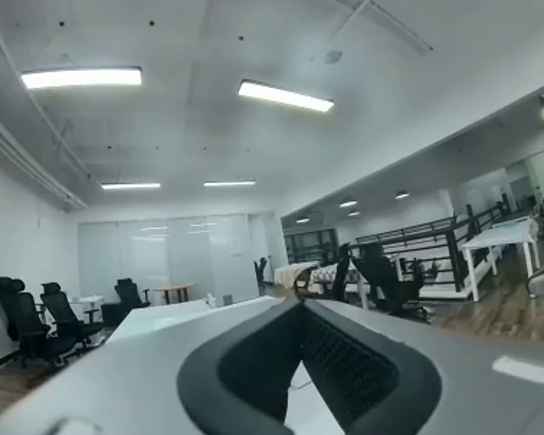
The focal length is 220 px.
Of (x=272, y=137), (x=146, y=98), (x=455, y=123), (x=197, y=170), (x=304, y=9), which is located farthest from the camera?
(x=197, y=170)

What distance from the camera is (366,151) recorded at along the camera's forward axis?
377.9cm

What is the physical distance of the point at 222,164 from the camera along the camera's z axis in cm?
646.6

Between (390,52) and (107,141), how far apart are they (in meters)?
5.85

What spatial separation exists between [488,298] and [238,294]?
571.6 centimetres

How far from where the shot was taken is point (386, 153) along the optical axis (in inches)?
132.69

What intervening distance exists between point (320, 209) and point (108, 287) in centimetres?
635.2

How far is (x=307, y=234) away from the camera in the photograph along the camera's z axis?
6.83 m

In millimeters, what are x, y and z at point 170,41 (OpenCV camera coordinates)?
(-1387, -2221, 2189)

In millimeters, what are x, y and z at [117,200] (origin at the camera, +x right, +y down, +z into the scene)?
(-4303, -375, 5478)

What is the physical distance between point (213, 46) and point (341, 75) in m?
2.12

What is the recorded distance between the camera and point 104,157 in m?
4.76

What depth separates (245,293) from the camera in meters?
6.23

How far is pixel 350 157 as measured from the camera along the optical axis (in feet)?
13.67

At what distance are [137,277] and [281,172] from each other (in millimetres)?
5237

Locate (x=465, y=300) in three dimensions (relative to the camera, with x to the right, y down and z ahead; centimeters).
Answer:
(266.8, 125.7, 230.2)

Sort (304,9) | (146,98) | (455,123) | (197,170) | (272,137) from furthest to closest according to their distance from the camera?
(197,170), (272,137), (146,98), (455,123), (304,9)

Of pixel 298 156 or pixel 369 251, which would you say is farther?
pixel 298 156

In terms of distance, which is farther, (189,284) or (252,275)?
(252,275)

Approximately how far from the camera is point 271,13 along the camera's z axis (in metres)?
1.97

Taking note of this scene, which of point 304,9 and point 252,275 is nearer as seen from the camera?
point 304,9

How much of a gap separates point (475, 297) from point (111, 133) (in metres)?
6.97

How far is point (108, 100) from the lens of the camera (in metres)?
2.99
